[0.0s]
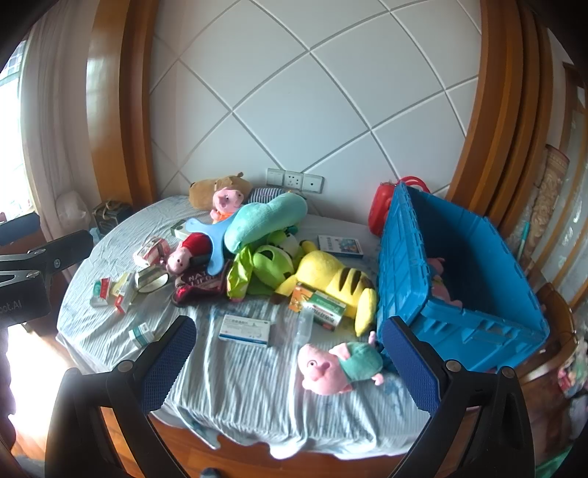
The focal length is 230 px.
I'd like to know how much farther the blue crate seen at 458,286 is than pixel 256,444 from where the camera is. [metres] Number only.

0.281

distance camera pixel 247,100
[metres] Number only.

0.807

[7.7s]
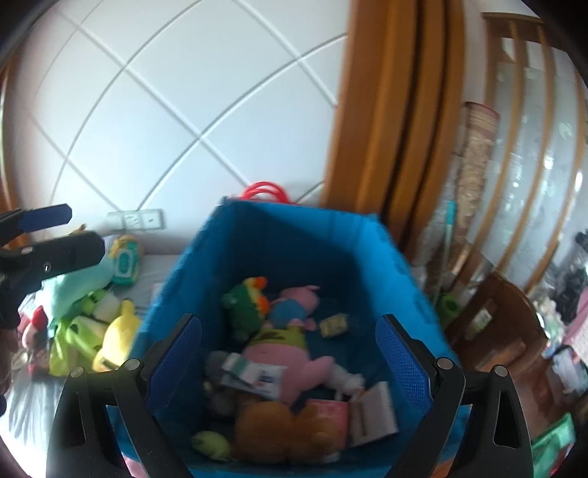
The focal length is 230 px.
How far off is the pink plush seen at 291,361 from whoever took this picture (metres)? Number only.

0.404

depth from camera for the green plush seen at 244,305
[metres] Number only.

0.512

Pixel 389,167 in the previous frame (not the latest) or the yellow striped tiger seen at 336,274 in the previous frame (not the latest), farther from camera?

pixel 389,167 in the previous frame (not the latest)

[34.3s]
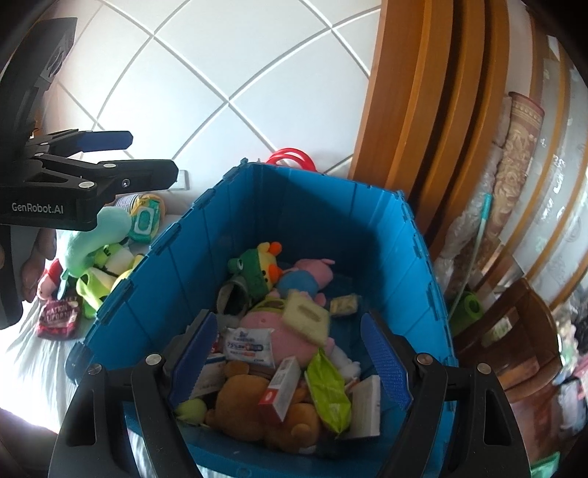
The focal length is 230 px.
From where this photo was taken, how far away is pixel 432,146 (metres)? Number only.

0.578

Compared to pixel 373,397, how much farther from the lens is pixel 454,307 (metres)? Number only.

0.622

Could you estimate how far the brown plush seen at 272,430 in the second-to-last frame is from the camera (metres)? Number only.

0.279

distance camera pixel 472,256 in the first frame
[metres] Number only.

0.663

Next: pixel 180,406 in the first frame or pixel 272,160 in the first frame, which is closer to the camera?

pixel 180,406 in the first frame

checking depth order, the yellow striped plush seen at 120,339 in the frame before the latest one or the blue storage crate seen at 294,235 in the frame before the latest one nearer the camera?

yellow striped plush

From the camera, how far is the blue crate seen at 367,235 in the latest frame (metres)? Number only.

0.593

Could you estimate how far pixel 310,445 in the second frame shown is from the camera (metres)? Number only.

0.246

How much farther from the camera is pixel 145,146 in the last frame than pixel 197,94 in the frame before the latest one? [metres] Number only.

0.122

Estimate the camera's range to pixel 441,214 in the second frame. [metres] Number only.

0.843

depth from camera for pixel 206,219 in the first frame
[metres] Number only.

0.932

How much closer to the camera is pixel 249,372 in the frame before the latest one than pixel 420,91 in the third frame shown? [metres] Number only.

0.103

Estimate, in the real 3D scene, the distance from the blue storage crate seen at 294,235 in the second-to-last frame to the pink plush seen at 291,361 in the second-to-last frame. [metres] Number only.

0.334

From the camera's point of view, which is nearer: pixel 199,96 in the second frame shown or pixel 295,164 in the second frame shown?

pixel 199,96 in the second frame shown

